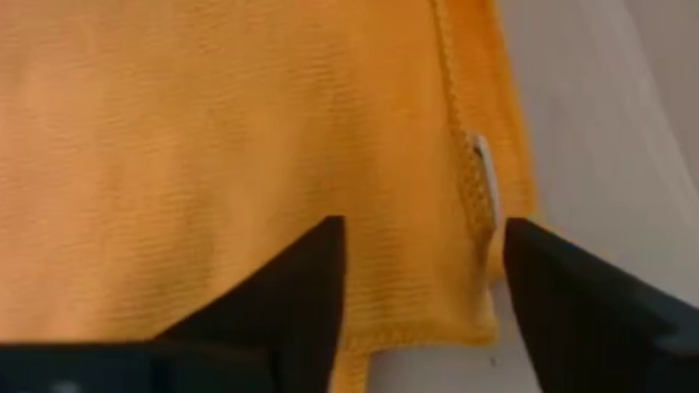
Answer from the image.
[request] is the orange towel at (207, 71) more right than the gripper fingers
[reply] Nope
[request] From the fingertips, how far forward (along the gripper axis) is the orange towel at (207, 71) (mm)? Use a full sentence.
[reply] The forward distance from the fingertips along the gripper's axis to the orange towel at (207, 71) is 47mm.
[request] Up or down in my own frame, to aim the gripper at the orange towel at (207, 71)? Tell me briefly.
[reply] Shift up.
